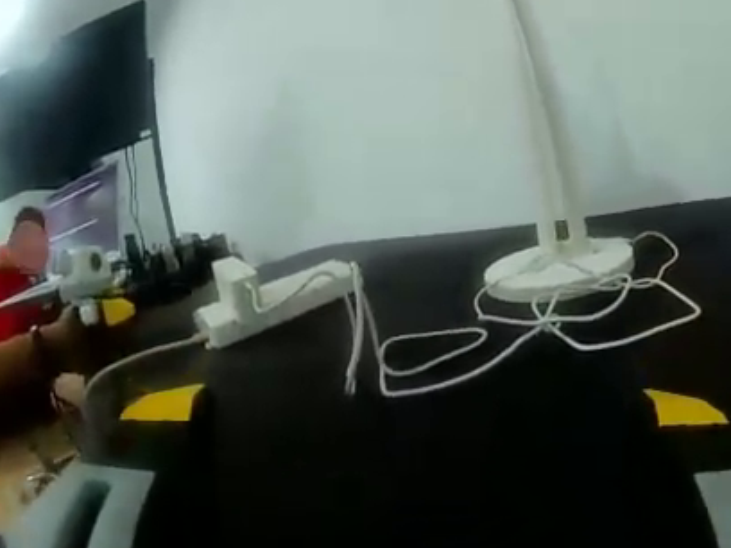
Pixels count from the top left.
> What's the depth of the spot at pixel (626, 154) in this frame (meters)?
Maybe 0.466 meters.
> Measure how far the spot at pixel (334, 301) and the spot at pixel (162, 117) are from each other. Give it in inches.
I'd say 96.2 inches.
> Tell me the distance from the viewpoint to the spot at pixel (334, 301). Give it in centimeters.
Maybe 45.1 centimeters.
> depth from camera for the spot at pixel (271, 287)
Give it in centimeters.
Depth: 45.3 centimeters.
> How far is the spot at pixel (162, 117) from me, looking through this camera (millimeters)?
The camera is 2171 millimeters from the spot at pixel (162, 117).
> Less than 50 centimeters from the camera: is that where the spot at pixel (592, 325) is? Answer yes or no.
Yes.
